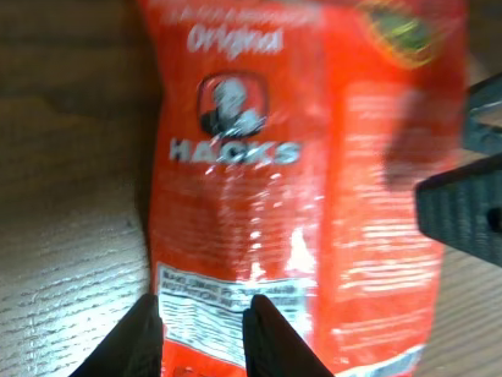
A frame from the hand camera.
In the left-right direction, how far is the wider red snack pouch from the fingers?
Roughly 3.2 centimetres right for the wider red snack pouch.
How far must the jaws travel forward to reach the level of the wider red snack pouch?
4.2 centimetres ahead.
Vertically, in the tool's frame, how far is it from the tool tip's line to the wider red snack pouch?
5.6 centimetres up in the tool frame.
